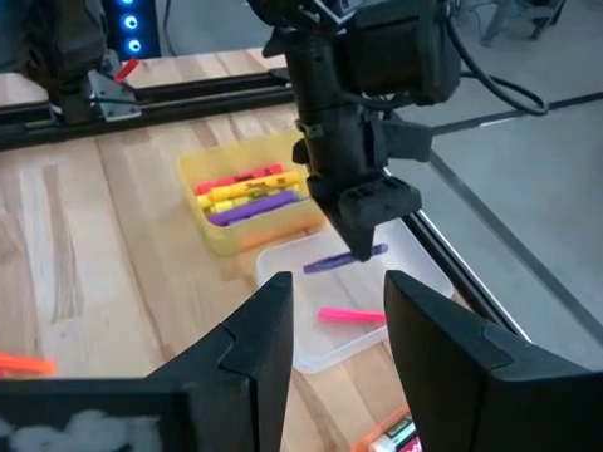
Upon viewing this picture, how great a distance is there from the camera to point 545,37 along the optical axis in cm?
343.3

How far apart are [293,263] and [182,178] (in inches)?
6.54

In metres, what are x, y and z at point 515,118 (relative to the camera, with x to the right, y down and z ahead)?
(1.326, -0.665, 2.499)

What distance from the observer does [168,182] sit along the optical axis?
0.557 m

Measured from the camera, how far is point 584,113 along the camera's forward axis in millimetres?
2662

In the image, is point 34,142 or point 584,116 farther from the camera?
point 584,116

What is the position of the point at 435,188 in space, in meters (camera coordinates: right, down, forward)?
(0.642, -0.179, 1.959)

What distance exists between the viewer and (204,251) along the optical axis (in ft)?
1.624

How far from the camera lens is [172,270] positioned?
47.2 cm

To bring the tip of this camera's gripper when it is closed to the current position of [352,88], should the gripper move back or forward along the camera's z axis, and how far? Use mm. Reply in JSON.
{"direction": "forward", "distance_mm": 204}

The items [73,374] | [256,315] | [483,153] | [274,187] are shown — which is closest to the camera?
[256,315]

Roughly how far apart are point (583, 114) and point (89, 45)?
3.066m

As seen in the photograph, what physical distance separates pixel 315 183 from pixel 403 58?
0.128 m

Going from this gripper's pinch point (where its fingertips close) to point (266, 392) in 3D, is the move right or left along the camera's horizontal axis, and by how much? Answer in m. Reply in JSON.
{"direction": "left", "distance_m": 0.018}

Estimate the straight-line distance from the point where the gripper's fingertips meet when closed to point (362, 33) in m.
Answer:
0.235

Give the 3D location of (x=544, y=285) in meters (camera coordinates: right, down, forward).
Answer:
(1.004, 0.246, 1.669)

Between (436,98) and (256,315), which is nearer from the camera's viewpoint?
(256,315)

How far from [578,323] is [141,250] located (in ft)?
5.586

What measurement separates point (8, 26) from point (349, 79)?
7.913 ft

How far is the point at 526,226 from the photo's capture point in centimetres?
188.0

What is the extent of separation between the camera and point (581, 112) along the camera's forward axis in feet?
8.749

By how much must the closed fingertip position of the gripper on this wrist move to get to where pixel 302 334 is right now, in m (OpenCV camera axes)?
(-0.012, 0.100, 0.336)

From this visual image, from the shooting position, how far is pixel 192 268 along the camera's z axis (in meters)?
0.478

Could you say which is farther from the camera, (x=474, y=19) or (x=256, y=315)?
(x=474, y=19)

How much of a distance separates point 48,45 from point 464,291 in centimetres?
56.5

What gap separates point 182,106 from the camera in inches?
25.41

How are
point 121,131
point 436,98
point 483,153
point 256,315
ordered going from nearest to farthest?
point 256,315 < point 436,98 < point 121,131 < point 483,153
